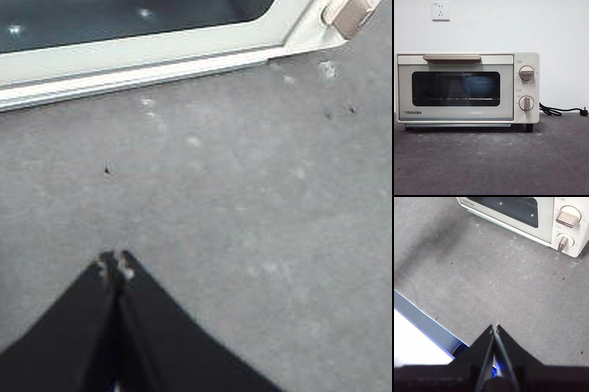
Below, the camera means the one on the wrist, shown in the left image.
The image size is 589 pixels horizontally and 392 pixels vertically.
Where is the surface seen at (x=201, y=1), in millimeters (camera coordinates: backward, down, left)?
(-474, -139, -4)

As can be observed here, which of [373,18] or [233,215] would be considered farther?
[373,18]

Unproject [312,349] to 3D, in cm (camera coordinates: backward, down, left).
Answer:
(-44.2, 9.5, -7.1)

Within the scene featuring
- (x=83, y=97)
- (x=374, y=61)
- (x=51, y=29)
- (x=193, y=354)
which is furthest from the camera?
(x=374, y=61)

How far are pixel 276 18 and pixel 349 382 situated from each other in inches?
9.58

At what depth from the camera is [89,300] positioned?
0.350 ft

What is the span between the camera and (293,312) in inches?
17.71

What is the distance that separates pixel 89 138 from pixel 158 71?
0.224 feet

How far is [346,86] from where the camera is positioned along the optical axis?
57.1cm

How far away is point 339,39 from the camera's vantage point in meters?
0.531

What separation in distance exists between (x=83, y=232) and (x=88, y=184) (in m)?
0.035

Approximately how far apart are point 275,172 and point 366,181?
0.073 meters

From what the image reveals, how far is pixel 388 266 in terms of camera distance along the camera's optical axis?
1.617 feet

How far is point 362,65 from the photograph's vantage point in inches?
23.25

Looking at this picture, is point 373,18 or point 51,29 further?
point 373,18

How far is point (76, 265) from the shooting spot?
41.4 cm

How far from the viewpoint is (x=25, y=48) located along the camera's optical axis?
392 mm

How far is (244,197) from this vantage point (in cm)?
48.2

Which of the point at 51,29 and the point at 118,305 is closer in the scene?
the point at 118,305

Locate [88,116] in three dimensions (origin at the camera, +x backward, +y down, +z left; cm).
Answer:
(-47.2, -5.6, 7.6)

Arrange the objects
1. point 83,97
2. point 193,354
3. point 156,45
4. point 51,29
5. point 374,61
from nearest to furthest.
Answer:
point 193,354, point 51,29, point 156,45, point 83,97, point 374,61

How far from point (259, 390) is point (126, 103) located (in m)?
0.418

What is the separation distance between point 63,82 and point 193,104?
4.41 inches
